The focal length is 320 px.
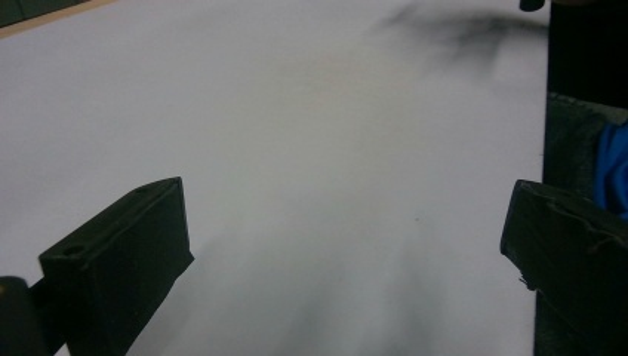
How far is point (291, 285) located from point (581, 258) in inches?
4.40

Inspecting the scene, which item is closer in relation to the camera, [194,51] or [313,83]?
[313,83]

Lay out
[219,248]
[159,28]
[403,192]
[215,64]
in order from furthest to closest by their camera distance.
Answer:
1. [159,28]
2. [215,64]
3. [403,192]
4. [219,248]

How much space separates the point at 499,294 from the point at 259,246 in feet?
0.383

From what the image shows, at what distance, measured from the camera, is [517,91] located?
273 millimetres

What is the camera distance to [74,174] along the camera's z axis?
0.648 ft

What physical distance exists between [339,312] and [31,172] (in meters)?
0.204

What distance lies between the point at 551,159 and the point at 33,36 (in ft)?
1.665

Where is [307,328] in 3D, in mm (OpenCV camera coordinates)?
(-3, 64, 136)

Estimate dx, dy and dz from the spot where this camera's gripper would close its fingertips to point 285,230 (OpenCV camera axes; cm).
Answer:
(-2.5, 2.0, 5.8)

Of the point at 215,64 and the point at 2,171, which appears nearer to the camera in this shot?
the point at 2,171

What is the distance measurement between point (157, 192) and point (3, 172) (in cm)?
19.3

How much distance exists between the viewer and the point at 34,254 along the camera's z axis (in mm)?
158

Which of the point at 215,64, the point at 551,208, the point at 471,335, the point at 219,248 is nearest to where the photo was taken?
the point at 551,208

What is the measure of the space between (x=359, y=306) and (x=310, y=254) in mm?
34

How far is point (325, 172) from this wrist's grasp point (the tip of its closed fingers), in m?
0.089

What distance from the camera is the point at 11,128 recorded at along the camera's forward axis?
22.9cm

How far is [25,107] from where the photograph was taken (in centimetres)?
24.8

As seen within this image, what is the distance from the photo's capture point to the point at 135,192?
3.20 inches

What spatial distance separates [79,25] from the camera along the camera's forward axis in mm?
360

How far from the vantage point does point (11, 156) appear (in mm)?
208

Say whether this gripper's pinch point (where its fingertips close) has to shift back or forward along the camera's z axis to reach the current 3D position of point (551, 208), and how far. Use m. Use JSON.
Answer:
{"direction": "back", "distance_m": 0.041}

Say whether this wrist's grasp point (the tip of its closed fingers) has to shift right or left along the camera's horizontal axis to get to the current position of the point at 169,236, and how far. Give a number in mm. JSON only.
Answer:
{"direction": "left", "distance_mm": 46}

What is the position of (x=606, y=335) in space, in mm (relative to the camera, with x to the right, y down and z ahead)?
(56, 30, 61)

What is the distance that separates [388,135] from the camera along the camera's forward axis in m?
0.229

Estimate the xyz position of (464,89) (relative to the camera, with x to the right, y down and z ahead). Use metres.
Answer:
(0.129, -0.076, 0.274)

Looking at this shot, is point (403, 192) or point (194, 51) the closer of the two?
point (403, 192)
